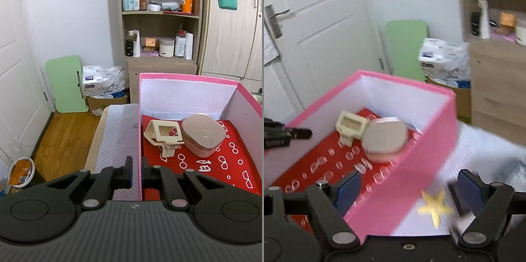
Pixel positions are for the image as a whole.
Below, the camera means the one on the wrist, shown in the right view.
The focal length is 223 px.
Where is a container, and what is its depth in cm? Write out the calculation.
Pixel: (384, 139)
Edge pixels: (361, 142), (408, 138)
Apparent span = √((408 − 361)² + (142 − 138)²) = 47 px
Actual span ≈ 7.6 cm
Distance = focal length × actual span / apparent span = 223 × 7.6 / 47 = 36.1 cm
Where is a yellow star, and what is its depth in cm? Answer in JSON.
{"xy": [436, 205], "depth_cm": 27.8}
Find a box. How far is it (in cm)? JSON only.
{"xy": [403, 82], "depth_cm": 35.1}
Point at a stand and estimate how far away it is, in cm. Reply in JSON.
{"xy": [351, 125], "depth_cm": 37.0}
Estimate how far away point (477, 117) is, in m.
1.17
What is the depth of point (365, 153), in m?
0.34
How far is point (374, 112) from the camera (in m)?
0.44
